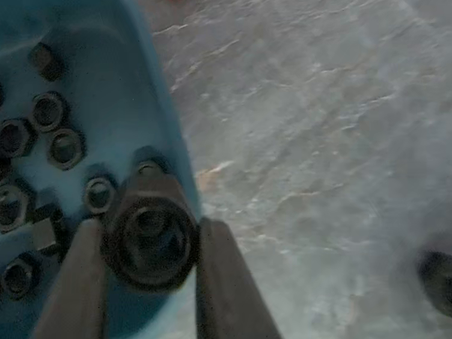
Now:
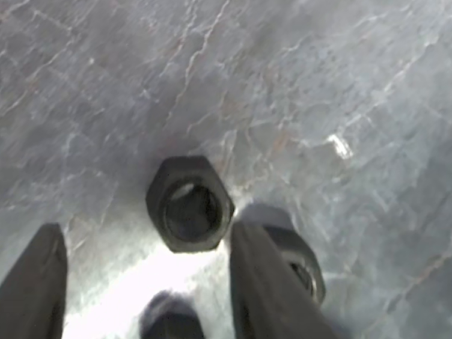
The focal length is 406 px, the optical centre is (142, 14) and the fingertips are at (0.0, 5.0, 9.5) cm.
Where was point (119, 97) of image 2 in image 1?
[405, 200]
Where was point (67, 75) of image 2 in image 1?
[372, 177]
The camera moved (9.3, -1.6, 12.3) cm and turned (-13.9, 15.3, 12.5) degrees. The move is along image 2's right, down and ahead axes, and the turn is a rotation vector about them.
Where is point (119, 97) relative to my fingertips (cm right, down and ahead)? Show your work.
Same point in image 1: (405, 200)
Lens distortion: small
With the camera's turn undone = (405, 200) rotated by (13.9, -15.3, -12.5) degrees = (279, 37)
Disparity in x = 279 − 119 = 160 px
Pixels from centre = 279 − 142 = 137 px
Depth = (focal length × move right − pixels from centre × move ahead) / disparity = (406 × 9.3 − 137 × 12.3) / 160 = (3775.8 − 1685.1) / 160 = 2090.7 / 160 = 13.1 cm
Right of the camera ≈ -0.7 cm
Down from the camera ≈ 2.5 cm
Offset = (right, down, depth) − fingertips = (-0.7, 2.5, 13.1) − (0.0, 5.0, 9.5) = (-0.7, -2.5, 3.6) cm
Between the fingers? no
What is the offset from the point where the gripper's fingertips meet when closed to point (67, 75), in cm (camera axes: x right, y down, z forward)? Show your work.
Same point in image 1: (372, 177)
Lens distortion: small
With the camera's turn undone = (372, 177) rotated by (13.9, -15.3, -12.5) degrees = (253, 26)
Disparity in x = 253 − 67 = 186 px
Pixels from centre = 253 − 142 = 111 px
Depth = (focal length × move right − pixels from centre × move ahead) / disparity = (406 × 9.3 − 111 × 12.3) / 186 = (3775.8 − 1365.3) / 186 = 2410.5 / 186 = 13.0 cm
Right of the camera ≈ -2.4 cm
Down from the camera ≈ 1.8 cm
Offset = (right, down, depth) − fingertips = (-2.4, 1.8, 13.0) − (0.0, 5.0, 9.5) = (-2.4, -3.2, 3.5) cm
Between the fingers? no
